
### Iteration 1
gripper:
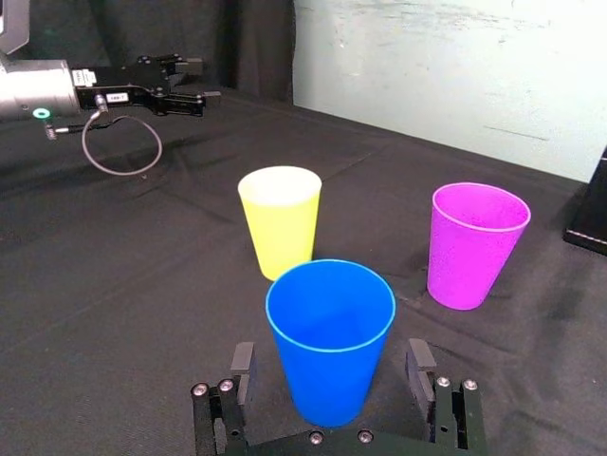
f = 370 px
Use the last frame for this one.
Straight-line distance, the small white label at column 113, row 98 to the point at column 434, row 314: 39.2 cm.

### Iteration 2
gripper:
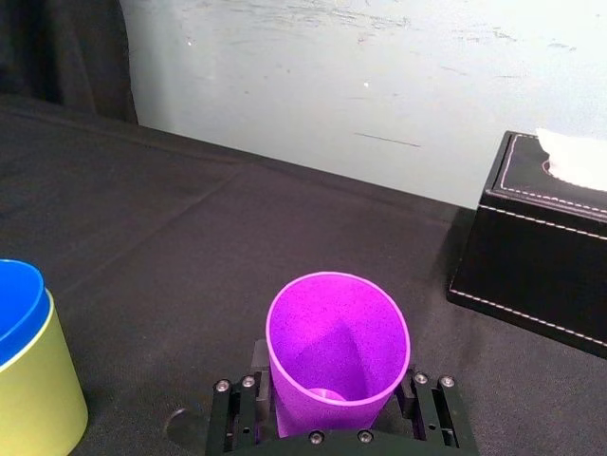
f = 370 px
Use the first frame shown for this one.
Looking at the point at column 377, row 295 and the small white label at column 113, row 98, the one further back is the small white label at column 113, row 98.
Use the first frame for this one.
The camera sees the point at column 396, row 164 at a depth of 50.4 cm.
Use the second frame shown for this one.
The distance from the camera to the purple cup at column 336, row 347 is 18.7 cm.
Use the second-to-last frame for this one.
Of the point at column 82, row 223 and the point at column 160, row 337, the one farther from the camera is the point at column 82, row 223.
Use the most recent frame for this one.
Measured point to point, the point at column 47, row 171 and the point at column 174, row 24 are 48.9 cm apart.
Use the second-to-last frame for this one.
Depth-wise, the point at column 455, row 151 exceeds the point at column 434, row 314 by 25.0 cm.
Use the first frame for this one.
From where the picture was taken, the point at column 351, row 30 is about 88.5 cm away.
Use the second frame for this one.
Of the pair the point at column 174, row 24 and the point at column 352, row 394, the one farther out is the point at column 174, row 24.
